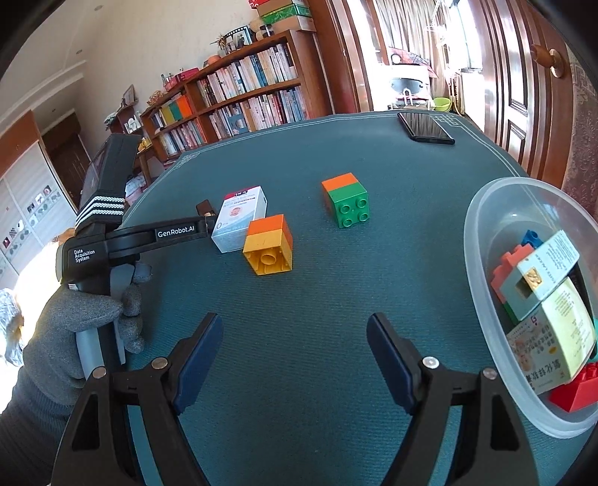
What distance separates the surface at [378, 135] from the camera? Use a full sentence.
The photo places the surface at [378, 135] at a depth of 13.0 in.

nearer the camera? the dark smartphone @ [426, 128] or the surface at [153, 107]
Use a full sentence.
Between the dark smartphone @ [426, 128] and the surface at [153, 107], the one that comes first in depth is the dark smartphone @ [426, 128].

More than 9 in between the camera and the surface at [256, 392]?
nope

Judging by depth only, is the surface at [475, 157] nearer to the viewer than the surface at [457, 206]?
nope

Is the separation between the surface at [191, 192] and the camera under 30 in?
yep

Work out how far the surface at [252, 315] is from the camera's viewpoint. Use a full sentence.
The camera sees the surface at [252, 315] at a depth of 6.8 in.

